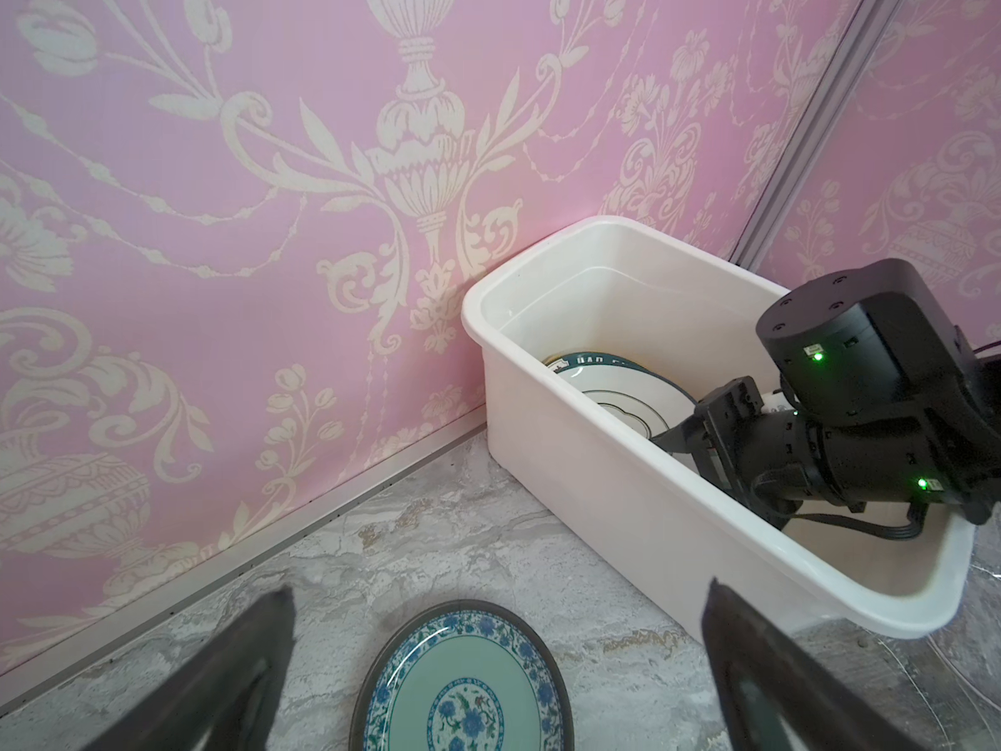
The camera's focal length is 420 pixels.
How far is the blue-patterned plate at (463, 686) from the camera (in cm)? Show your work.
Physical size ~ 14.0 cm
Edges: (367, 675), (560, 675)
Apparent size = 560 - 367 = 193 px
Distance = focal length * physical size / apparent size = 420 * 14.0 / 193 = 30.5 cm
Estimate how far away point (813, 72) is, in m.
0.542
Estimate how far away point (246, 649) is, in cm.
7.8
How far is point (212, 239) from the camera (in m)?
0.240
